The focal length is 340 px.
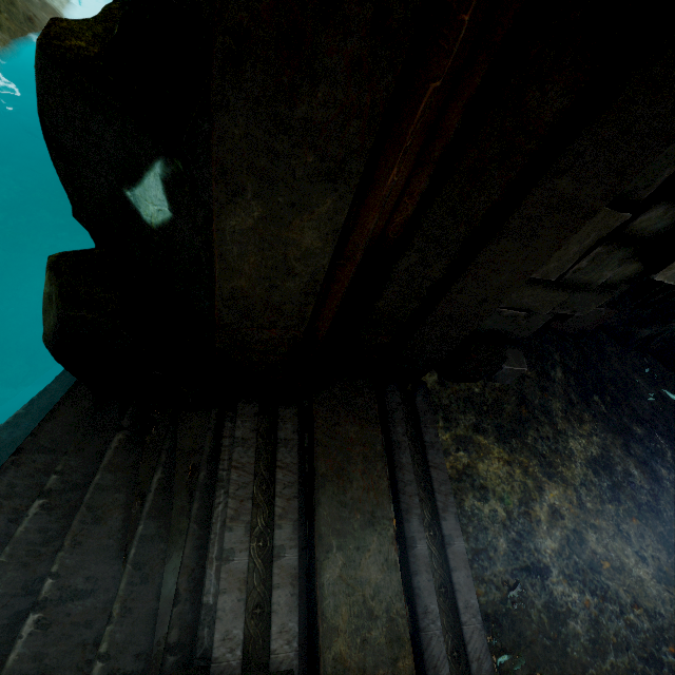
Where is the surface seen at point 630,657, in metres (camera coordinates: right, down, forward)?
(2.20, 2.40, 2.54)

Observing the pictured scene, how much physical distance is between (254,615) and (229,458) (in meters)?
0.99

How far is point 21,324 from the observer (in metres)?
4.89

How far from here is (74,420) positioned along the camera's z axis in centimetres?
366

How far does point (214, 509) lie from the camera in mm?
2416

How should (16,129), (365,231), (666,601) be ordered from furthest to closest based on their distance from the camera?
(16,129) → (666,601) → (365,231)

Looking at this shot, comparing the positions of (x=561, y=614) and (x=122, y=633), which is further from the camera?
(x=561, y=614)

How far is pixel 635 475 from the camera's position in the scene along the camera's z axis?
141 inches

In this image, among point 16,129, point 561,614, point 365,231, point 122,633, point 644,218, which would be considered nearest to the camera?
point 365,231

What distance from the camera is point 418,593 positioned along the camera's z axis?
2.34 m

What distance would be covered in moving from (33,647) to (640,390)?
22.1ft

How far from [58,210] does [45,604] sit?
21.0ft

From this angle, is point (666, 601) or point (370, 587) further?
point (666, 601)

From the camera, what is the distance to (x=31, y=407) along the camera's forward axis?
3.85 meters

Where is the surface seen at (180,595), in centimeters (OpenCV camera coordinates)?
(-105, 173, 226)

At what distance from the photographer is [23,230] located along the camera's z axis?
18.8 feet

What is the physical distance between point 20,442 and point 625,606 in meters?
5.93

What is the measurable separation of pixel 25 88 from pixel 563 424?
11.9 m

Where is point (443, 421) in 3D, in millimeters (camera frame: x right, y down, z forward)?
(1027, 812, 3270)

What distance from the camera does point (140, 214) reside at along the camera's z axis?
2438mm

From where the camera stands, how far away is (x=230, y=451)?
2623 mm

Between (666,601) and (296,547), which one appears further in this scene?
(666,601)

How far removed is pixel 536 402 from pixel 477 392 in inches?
31.8
